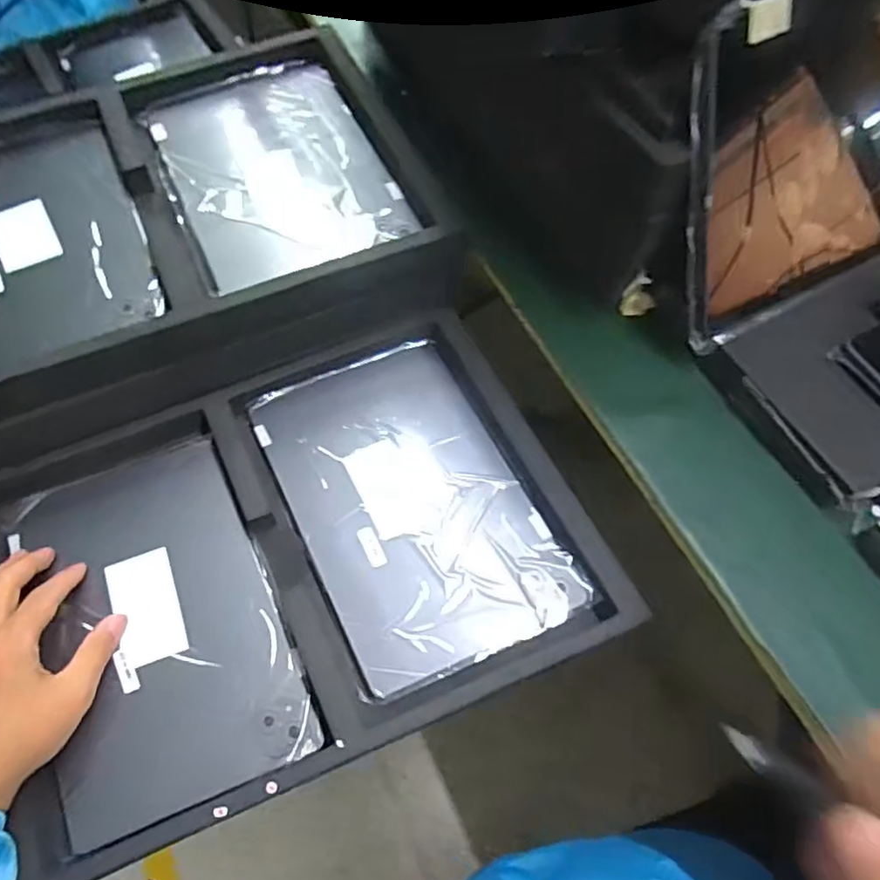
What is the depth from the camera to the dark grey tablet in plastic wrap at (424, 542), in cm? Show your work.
Edge pixels: (351, 361), (486, 661)
Actual span across the line of sight ≈ 25.2 cm
Span in the image = √((486 - 351)² + (661 - 361)²) = 329 px
Focal length ≈ 620 px
Distance = focal length × actual span / span in the image = 620 × 25.2 / 329 = 47.5 cm
